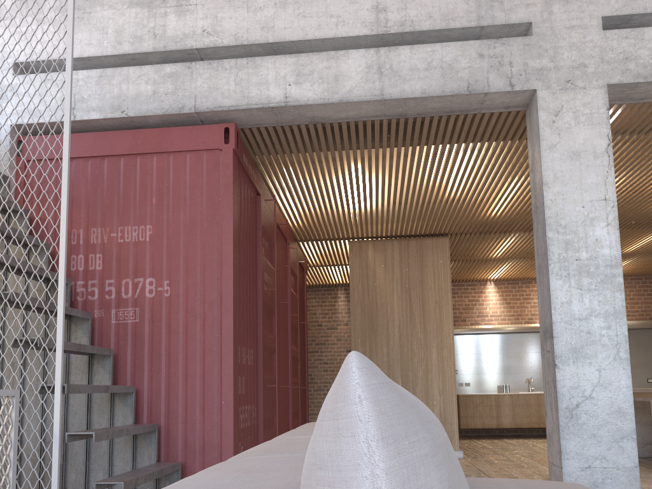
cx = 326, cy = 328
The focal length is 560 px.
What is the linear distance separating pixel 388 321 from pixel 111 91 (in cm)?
479

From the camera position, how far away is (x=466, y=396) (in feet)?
35.3

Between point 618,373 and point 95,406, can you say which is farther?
point 95,406

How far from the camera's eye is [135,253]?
15.1 feet

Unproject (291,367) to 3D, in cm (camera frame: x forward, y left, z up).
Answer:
(734, 46, -51)

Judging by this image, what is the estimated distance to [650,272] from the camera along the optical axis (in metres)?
11.4

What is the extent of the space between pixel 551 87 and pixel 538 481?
3.08 m

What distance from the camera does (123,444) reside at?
14.2 feet

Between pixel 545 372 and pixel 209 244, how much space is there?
286 centimetres

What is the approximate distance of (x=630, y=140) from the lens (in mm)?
5330

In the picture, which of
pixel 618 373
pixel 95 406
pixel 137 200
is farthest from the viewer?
pixel 137 200

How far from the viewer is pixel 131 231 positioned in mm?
4634

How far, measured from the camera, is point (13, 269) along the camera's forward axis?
4.07 meters

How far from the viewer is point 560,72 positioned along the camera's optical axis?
4325 millimetres

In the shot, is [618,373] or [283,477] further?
[618,373]

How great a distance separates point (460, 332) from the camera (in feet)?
37.2

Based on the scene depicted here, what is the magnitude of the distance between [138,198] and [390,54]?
237cm

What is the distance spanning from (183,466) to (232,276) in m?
1.55

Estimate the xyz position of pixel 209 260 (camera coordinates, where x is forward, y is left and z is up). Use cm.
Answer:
(454, 95, 56)

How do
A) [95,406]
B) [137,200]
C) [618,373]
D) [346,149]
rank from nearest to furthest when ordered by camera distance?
[618,373], [95,406], [137,200], [346,149]

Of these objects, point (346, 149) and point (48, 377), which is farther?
point (346, 149)

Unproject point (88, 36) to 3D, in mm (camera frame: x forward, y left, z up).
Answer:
(4740, 2013, 2479)

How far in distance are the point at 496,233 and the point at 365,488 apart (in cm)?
840
